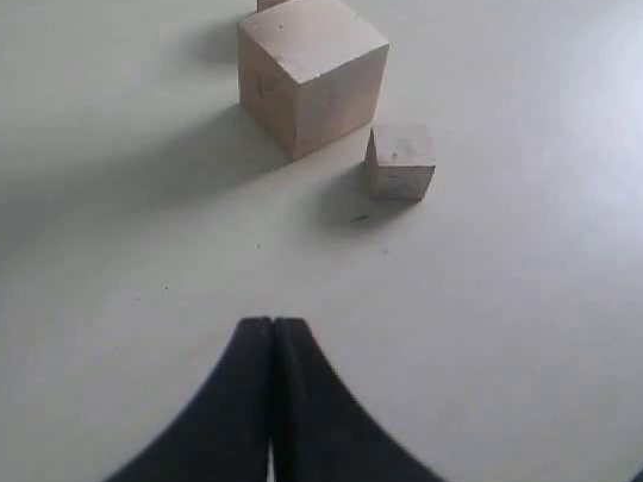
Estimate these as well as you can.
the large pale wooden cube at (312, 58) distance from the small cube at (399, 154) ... 9 centimetres
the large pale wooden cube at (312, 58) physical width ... 12 centimetres
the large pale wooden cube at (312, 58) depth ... 40 centimetres
